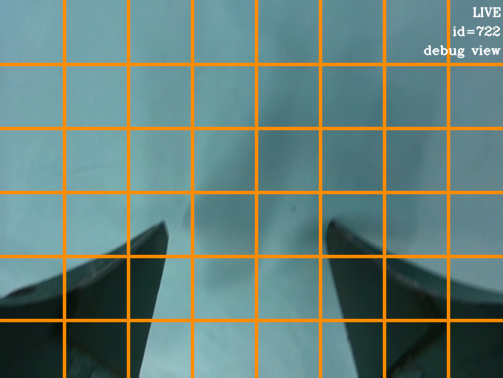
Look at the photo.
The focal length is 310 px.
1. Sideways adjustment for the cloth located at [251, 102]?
0.003 m to the right
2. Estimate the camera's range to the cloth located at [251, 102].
0.149 m
